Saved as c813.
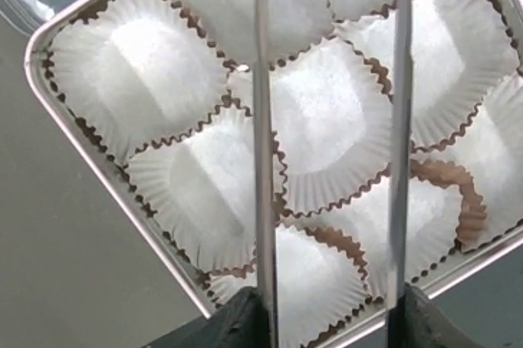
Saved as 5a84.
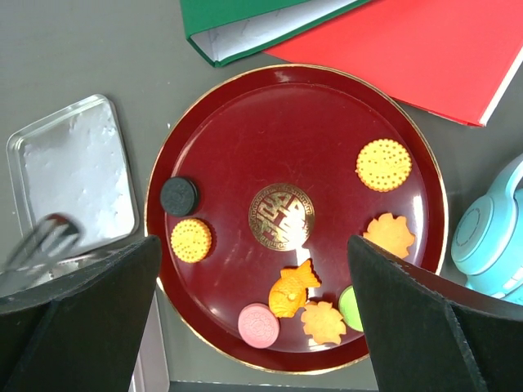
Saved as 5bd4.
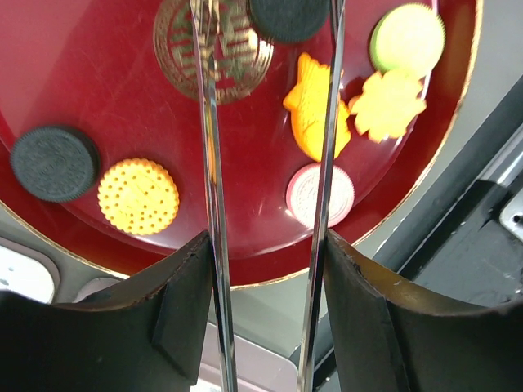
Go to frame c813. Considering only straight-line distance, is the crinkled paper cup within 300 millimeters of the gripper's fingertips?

yes

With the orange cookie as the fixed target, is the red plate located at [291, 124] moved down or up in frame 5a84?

down

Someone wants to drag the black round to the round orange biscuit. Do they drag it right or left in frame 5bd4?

right

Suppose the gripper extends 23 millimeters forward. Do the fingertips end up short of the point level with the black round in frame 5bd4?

yes

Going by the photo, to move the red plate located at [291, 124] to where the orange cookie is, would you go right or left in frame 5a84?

right

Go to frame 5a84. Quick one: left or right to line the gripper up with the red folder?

right

